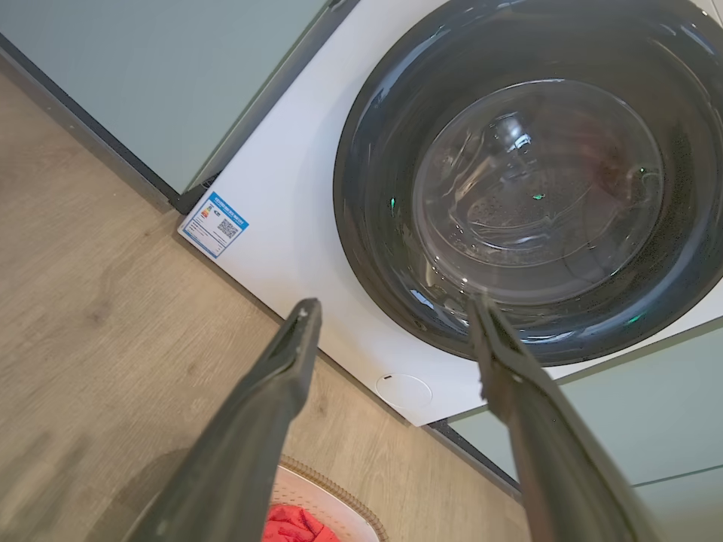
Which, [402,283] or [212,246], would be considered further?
[212,246]

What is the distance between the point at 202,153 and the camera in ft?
1.790

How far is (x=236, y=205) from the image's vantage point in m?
0.564

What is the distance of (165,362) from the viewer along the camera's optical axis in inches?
21.82

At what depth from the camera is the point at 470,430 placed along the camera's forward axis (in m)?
0.771

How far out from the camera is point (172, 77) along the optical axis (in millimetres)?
487

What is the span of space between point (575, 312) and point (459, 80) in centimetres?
34.1

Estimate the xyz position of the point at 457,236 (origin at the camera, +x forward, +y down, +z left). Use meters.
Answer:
(0.508, -0.048, -0.135)

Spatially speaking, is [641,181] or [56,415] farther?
[56,415]

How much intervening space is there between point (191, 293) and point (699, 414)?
2.992 feet

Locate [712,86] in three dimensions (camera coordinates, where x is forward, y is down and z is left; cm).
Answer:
(28.6, -16.9, -31.8)

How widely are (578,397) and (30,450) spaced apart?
773mm

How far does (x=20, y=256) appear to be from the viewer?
0.505 meters

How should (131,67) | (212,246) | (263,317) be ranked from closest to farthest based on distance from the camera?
(131,67) < (212,246) < (263,317)

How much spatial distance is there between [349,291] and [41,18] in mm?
551

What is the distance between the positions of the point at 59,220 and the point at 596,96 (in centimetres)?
71.3

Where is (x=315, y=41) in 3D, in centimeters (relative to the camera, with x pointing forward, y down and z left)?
(40.4, -25.4, 5.1)

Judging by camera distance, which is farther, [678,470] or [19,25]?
[678,470]

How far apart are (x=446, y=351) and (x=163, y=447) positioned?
403mm

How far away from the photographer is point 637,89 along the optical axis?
12.81 inches

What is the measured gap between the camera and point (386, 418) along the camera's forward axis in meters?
0.777

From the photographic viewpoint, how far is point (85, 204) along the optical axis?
593mm

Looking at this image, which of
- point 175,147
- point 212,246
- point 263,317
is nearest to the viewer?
point 175,147
